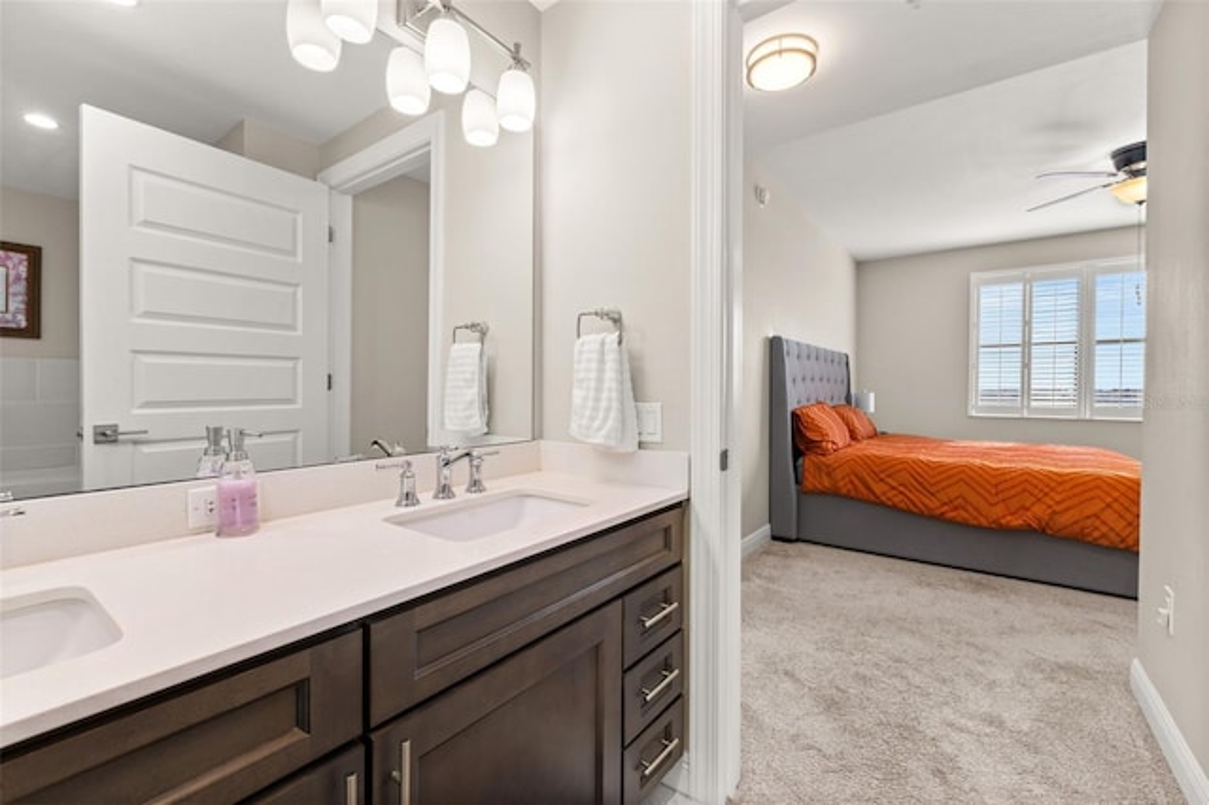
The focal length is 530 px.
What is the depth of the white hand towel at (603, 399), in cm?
155.5
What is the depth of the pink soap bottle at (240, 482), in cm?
106.4
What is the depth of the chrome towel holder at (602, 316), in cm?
161.9
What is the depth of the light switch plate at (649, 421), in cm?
155.9
